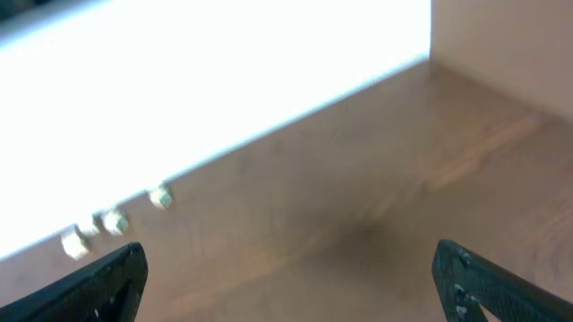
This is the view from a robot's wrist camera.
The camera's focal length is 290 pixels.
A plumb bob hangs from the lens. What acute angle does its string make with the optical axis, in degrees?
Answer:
46
